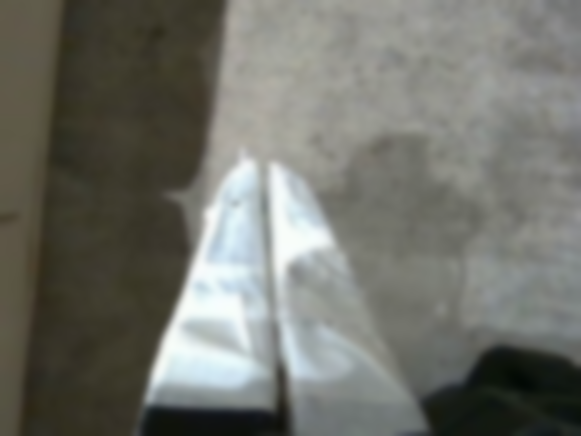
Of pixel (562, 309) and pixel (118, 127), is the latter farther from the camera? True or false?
false
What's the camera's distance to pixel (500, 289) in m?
The distance from the camera to pixel (500, 289) is 0.627 m.
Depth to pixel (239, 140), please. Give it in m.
From the lens, pixel (239, 140) is about 0.568 m away.
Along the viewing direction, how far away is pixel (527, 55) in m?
The camera is separated from pixel (527, 55) by 0.610 m.
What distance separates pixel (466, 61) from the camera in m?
Seen from the camera, pixel (466, 61) lies at a depth of 0.601 m.
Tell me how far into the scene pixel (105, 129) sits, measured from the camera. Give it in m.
Seen from the camera, pixel (105, 129) lies at a depth of 0.543 m.
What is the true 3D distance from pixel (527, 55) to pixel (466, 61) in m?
The vector from pixel (527, 55) to pixel (466, 61) has a length of 0.066 m.
